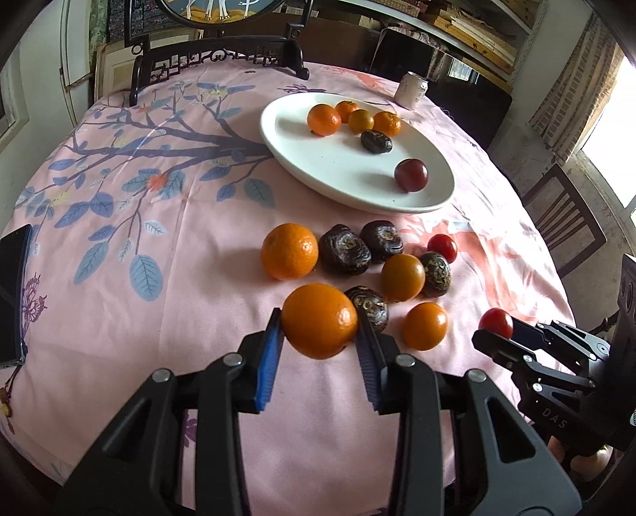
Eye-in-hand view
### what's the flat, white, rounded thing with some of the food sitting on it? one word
plate

### In the real world, how wide is the orange at 320,320 in centimeters? Reply in plain English.
Maybe 3.5 cm.

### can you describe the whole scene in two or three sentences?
a table covered in a pink cloth with blue leaves and branches holds a white plate and a scattering of orange, red and dark wrinkled fruits. black gripper jaws with blue inner pads come in from the bottom, and another black gripper is at the right. behind the table there's a wooden chair, a patterned curtain by a bright window, and a shelf with stacked items.

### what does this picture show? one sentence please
a black gripper reaches toward an orange on a table with a pink floral cloth, where more small fruits and a white plate are laid out.

